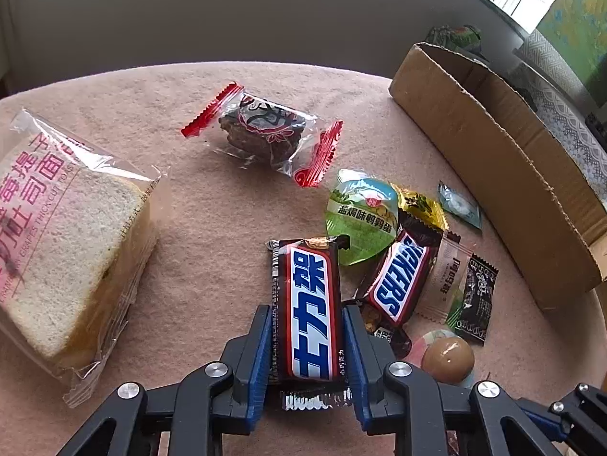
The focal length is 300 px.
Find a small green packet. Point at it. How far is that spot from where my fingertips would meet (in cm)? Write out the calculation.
Where the fingertips would meet: at (307, 315), depth ≈ 13.1 cm
Small green packet: at (363, 205), depth ≈ 15.2 cm
Forward = object depth − fingertip depth = 15.2 − 13.1 = 2.1 cm
Right of the fingertips ≈ 2.9 cm
Down from the fingertips ≈ -5.1 cm
Total distance = √(forward² + right² + down²) = √(2.1² + 2.9² + (-5.1)²) = 6.2 cm
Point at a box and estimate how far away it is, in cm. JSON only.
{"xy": [552, 223], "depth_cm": 15.1}
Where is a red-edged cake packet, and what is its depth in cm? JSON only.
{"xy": [243, 125], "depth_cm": 14.9}
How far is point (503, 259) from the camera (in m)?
0.193
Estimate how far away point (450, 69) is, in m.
0.265
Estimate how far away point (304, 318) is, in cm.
10.9
